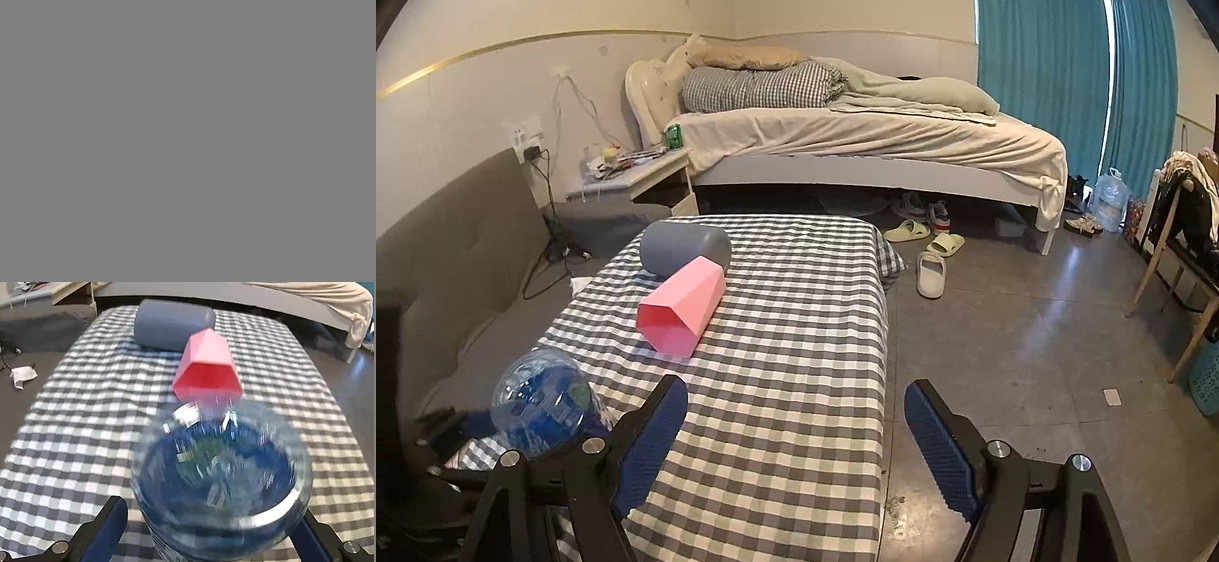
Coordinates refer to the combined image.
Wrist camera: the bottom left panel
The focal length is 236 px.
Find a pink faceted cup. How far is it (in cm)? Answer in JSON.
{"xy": [208, 367], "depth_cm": 21.0}
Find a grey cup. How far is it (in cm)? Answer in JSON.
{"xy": [173, 329], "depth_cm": 27.9}
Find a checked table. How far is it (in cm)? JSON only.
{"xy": [91, 420], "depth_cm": 22.3}
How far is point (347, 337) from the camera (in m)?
1.342
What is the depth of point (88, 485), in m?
0.178
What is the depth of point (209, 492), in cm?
8.1
